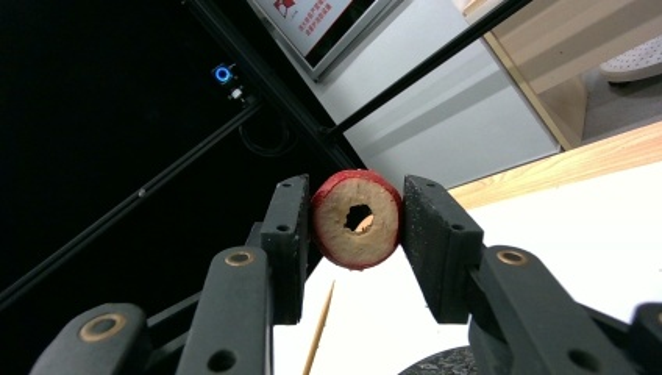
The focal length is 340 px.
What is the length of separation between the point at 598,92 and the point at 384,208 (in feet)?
6.960

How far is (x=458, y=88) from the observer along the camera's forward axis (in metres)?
1.467

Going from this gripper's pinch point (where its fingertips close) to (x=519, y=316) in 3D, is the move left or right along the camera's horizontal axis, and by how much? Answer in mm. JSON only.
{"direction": "right", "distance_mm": 21}

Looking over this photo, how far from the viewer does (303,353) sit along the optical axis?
0.433 metres

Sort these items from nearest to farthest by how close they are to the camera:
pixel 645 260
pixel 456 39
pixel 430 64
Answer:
pixel 645 260 → pixel 456 39 → pixel 430 64

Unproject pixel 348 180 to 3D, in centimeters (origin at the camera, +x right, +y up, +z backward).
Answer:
(0.6, 0.2, -10.0)

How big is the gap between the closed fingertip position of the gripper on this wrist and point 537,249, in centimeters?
25.4

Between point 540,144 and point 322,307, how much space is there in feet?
4.386

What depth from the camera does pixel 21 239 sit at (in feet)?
3.426

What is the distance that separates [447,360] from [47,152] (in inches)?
54.31

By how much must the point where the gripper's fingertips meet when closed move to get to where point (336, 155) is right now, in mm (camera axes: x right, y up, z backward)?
(22, 161, -1560)

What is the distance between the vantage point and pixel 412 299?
36.4 centimetres

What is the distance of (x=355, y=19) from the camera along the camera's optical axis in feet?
5.066

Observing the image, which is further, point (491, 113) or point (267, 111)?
point (267, 111)

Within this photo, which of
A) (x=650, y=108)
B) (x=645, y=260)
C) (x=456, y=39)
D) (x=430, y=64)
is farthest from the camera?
(x=650, y=108)

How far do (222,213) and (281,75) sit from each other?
70.7 cm

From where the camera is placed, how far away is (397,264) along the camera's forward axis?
44.4 cm

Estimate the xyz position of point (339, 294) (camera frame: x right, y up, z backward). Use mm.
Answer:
(14, -157, -495)

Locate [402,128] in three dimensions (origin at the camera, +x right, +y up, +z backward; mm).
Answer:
(366, 296, -1731)

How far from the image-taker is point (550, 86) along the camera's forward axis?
1307 mm

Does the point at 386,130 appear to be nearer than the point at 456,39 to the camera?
No

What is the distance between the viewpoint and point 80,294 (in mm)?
1088

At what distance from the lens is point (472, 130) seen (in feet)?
5.045

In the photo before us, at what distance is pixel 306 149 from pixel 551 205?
1.448 m

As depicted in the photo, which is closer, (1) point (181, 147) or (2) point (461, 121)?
(1) point (181, 147)

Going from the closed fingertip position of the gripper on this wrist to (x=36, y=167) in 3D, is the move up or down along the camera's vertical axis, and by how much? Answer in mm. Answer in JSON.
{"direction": "up", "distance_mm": 68}

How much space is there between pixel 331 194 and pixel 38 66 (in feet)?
5.002
